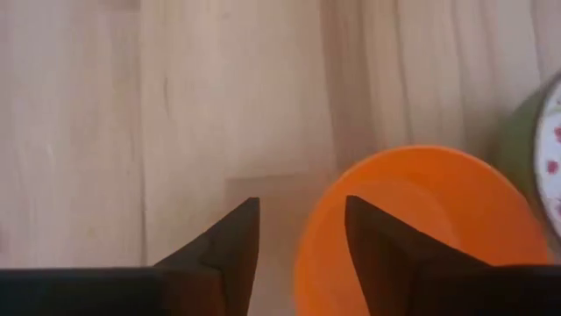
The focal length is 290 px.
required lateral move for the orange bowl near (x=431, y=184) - right
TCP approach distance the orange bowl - 5 cm
